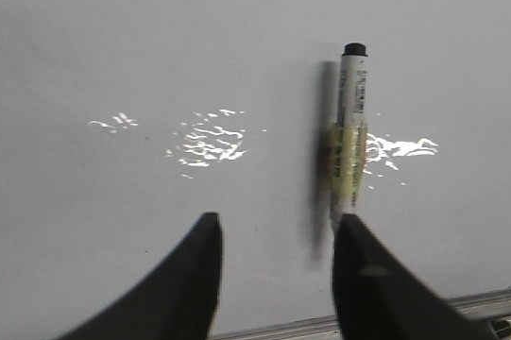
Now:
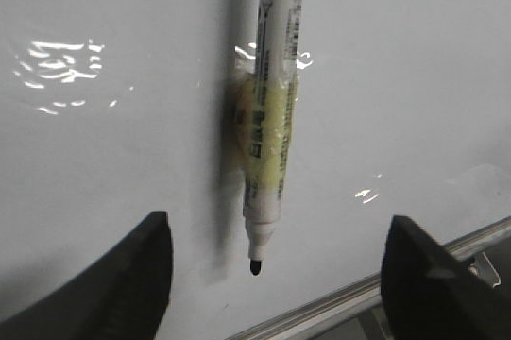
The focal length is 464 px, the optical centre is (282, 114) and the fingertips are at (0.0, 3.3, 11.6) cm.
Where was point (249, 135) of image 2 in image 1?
[333, 162]
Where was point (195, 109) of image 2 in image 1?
[298, 147]
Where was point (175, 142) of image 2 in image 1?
[286, 167]
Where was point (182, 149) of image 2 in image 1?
[290, 173]
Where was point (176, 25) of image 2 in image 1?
[288, 94]
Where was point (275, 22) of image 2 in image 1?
[348, 89]
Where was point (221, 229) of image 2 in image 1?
[317, 231]
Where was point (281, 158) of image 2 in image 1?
[353, 177]
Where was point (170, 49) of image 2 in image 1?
[284, 109]
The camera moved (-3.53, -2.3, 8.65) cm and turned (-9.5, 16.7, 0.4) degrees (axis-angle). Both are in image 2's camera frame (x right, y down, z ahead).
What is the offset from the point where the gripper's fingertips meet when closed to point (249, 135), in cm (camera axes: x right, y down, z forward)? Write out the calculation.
In image 1: (333, 162)
Lens distortion: small
With the camera's turn undone = (333, 162) rotated by (9.5, -16.7, -0.4) degrees = (196, 85)
Shift in x = 196 − 249 = -53 px
Pixels from centre = 196 − 282 = -86 px
Depth = (focal length × move right − pixels from centre × move ahead) ÷ shift = (464 × (-3.53) − (-86) × 8.65) ÷ (-53) = (-1637.92 − (-743.9)) ÷ (-53) = -894.02 ÷ (-53) = 16.9 cm
Right of the camera = (x − centre x) × depth ÷ focal length = (249 − 282) × 16.9 ÷ 464 = -1.2 cm
Down from the camera = (y − centre y) × depth ÷ focal length = (135 − 114) × 16.9 ÷ 464 = 0.8 cm
Offset = (right, down, depth) − fingertips = (-1.2, 0.8, 16.9) − (0.0, 3.3, 11.6) = (-1.2, -2.5, 5.3) cm
If I closed now, would that point be between the fingertips? no
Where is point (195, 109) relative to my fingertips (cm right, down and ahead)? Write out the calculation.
In image 1: (298, 147)
Lens distortion: small
With the camera's turn undone = (298, 147) rotated by (9.5, -16.7, -0.4) degrees = (160, 70)
Shift in y = 70 − 109 = -39 px
Pixels from centre = 70 − 114 = -44 px
Depth = (focal length × move down − pixels from centre × move ahead) ÷ shift = (464 × (-2.3) − (-44) × 8.65) ÷ (-39) = (-1067.2 − (-380.6)) ÷ (-39) = -686.6 ÷ (-39) = 17.6 cm
Right of the camera = (x − centre x) × depth ÷ focal length = (195 − 282) × 17.6 ÷ 464 = -3.3 cm
Down from the camera = (y − centre y) × depth ÷ focal length = (109 − 114) × 17.6 ÷ 464 = -0.2 cm
Offset = (right, down, depth) − fingertips = (-3.3, -0.2, 17.6) − (0.0, 3.3, 11.6) = (-3.3, -3.5, 6.0) cm
If I closed now, would that point be between the fingertips? no
